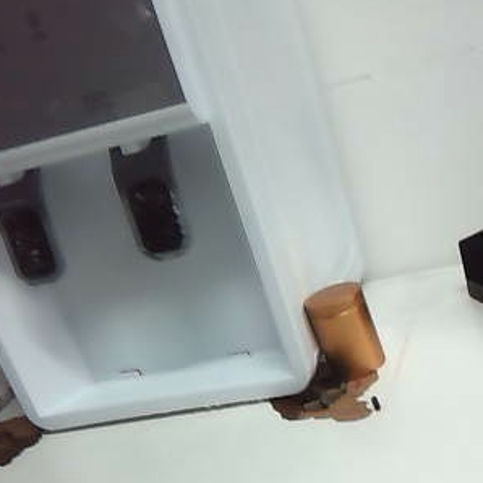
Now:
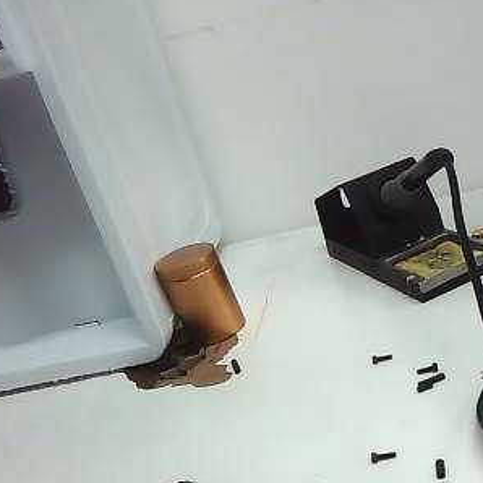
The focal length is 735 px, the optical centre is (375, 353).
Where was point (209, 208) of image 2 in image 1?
[355, 247]
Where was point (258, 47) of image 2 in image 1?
[411, 94]
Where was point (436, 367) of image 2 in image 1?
out of view
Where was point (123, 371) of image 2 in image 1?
[269, 401]
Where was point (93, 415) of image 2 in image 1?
[241, 443]
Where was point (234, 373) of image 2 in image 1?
[374, 410]
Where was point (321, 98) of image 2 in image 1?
[469, 141]
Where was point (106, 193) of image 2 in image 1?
[266, 234]
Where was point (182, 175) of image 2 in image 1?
[332, 216]
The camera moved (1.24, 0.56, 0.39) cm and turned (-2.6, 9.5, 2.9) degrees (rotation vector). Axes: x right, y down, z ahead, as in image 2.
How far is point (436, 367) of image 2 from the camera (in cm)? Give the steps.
In image 1: out of view, so can't triangulate
Depth by eye: about 45.5 cm
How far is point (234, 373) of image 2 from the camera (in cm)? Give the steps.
In image 1: (374, 410)
Lens distortion: small
Corrected for the turn = (374, 410) rotated by (2.6, -9.5, -2.9) degrees = (253, 380)
Shift in x = 253 - 234 = 19 px
Pixels from centre = 253 - 375 = -122 px
Depth = (focal length * move right - pixels from centre * move ahead) / shift = (735 * 1.24 - (-122) * 0.39) / 19 = (911.4 - (-47.58)) / 19 = 958.98 / 19 = 50.5 cm
